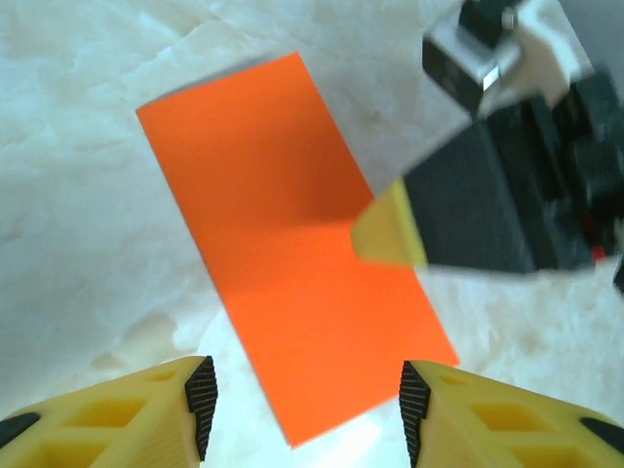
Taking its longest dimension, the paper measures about 0.199 metres.
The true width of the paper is 0.102 metres.
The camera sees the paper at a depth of 0.204 metres.
